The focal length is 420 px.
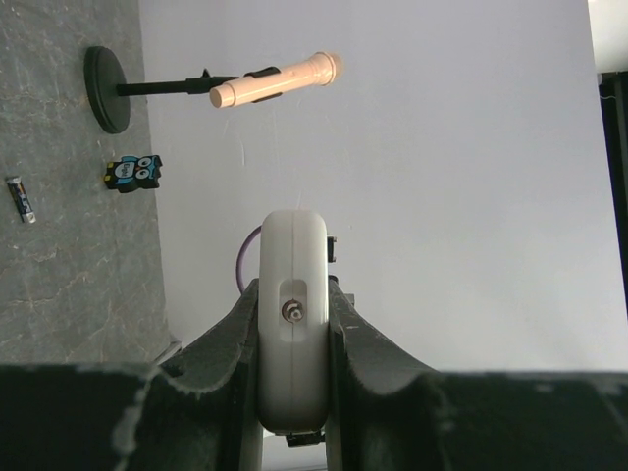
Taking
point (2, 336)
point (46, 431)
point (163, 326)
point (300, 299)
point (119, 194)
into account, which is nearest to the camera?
point (46, 431)

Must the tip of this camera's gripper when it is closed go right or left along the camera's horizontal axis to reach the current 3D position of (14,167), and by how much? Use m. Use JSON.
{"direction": "left", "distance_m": 0.257}

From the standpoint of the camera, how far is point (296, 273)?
0.11 m

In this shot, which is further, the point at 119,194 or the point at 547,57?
the point at 547,57

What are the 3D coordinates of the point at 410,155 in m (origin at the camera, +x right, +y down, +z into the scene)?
(0.197, -0.163, 0.869)

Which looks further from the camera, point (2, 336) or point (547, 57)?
point (547, 57)

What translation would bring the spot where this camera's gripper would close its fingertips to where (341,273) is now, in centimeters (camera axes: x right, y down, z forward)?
(6.3, 5.7, 71.2)

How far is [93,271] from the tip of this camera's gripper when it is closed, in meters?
0.43

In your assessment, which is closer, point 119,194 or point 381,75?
point 119,194

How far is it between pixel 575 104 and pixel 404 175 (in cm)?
39.1

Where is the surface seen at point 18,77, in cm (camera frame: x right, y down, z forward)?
(-27.4, -14.7, 37.9)

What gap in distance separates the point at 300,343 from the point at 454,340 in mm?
845

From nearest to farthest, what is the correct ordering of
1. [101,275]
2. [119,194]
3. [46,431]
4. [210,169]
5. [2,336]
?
[46,431] → [2,336] → [101,275] → [119,194] → [210,169]

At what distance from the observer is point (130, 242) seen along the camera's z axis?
62.4 cm

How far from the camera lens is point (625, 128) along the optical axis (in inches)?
84.99

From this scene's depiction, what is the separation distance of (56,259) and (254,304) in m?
0.39

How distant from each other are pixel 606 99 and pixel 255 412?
2748mm

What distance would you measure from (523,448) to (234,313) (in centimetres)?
8.8

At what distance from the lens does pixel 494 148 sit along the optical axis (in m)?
0.88

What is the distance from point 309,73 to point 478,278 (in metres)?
0.54

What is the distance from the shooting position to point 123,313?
0.57 metres

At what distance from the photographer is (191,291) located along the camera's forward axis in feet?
2.75

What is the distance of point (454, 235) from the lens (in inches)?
34.33

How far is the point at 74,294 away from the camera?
44.2 cm

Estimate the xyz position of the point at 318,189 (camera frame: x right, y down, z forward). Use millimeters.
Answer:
(9, -93, 860)

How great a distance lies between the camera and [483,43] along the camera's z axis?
0.88 metres

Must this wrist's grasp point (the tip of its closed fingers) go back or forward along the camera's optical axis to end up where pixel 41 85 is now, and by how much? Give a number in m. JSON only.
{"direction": "forward", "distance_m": 0.267}
